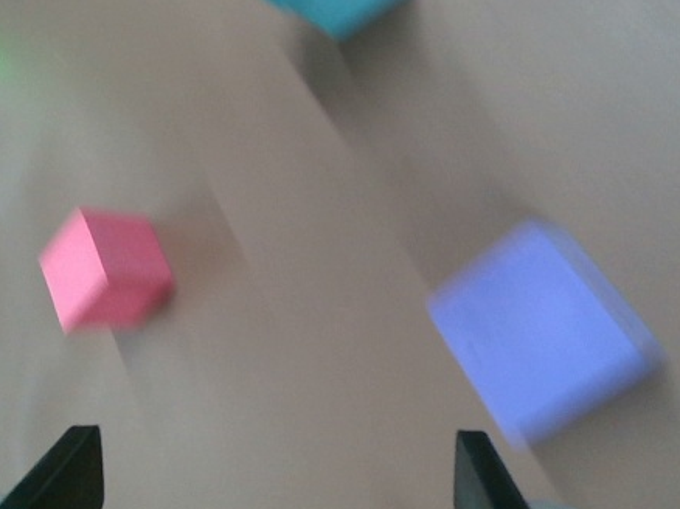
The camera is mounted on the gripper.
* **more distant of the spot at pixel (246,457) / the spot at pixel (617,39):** the spot at pixel (246,457)
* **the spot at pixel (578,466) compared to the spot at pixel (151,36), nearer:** the spot at pixel (578,466)
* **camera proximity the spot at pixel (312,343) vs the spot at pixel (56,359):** the spot at pixel (312,343)
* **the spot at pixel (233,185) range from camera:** 16.1 inches
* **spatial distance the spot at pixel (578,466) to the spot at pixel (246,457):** 8.0 inches
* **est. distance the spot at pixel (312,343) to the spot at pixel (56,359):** 10.6 inches
